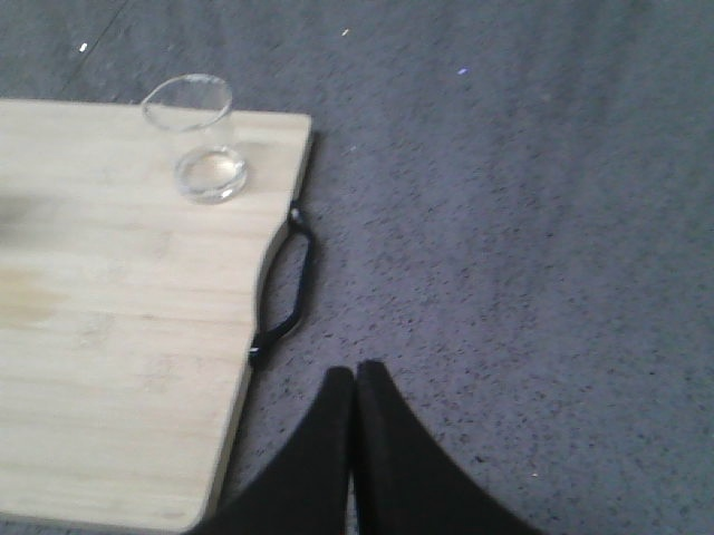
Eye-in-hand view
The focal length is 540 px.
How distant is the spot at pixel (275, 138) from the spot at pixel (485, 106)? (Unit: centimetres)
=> 16.8 cm
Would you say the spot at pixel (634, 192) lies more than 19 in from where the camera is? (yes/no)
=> No
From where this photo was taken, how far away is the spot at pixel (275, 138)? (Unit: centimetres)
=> 37.9 cm
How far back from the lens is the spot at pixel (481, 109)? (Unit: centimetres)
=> 42.5 cm
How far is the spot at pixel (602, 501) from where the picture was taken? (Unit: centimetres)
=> 24.5 cm
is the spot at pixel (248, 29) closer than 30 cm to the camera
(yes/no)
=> No
